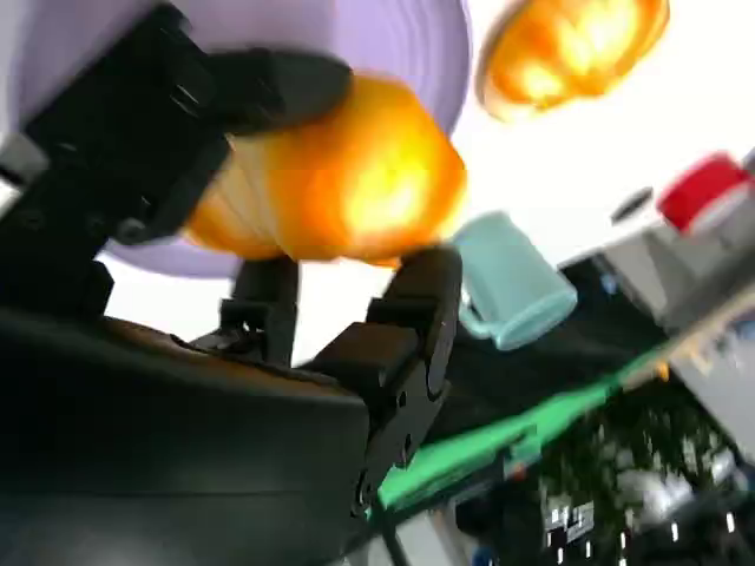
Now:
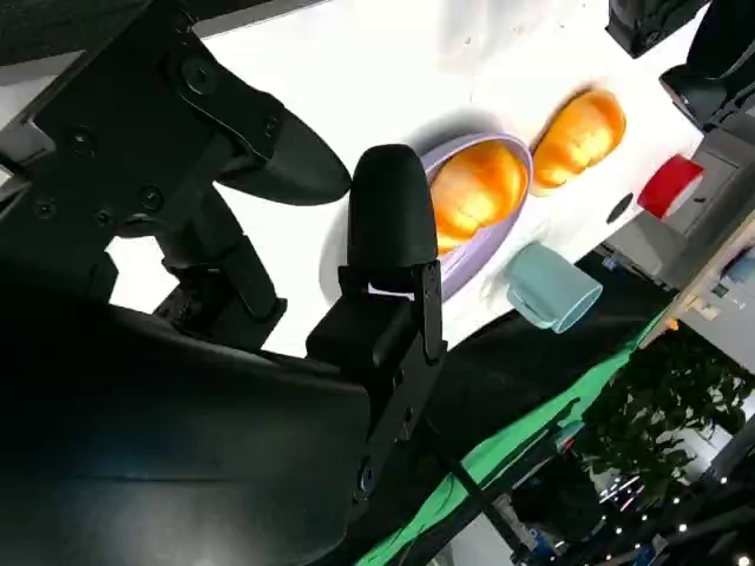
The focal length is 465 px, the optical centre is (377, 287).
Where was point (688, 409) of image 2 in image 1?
[656, 454]
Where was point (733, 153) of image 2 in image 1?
out of view
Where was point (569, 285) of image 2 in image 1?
[529, 281]
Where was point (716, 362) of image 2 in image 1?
[696, 413]
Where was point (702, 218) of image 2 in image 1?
[719, 261]
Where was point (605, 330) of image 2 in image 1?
[583, 356]
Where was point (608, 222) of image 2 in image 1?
[613, 220]
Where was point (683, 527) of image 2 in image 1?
[623, 562]
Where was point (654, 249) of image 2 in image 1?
[660, 278]
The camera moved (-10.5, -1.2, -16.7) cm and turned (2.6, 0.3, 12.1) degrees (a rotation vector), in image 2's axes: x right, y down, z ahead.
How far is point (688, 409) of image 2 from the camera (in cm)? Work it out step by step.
In image 1: (656, 454)
Lens distortion: small
Without the rotation = (656, 454) rotated by (-2.6, -0.3, -12.1) degrees = (688, 414)
Parallax in y = 414 - 409 = 5 px, too small to triangulate
Depth ≈ 346.1 cm
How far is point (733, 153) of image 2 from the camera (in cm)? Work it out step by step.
In image 1: out of view, so can't triangulate
Depth ≈ 174.3 cm
